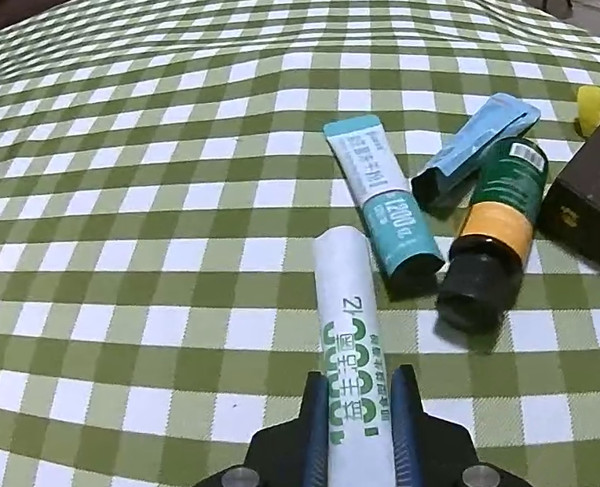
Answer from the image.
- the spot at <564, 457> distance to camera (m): 0.107
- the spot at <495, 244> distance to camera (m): 0.128
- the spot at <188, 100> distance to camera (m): 0.233
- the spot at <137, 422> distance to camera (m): 0.131
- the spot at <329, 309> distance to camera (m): 0.132
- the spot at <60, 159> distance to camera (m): 0.219
